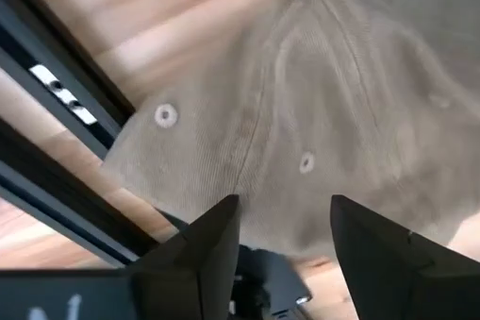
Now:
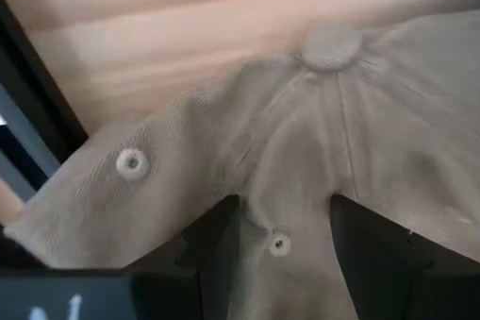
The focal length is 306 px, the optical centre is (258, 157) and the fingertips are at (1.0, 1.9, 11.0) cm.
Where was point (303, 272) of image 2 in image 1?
[325, 185]
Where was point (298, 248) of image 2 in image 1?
[320, 163]
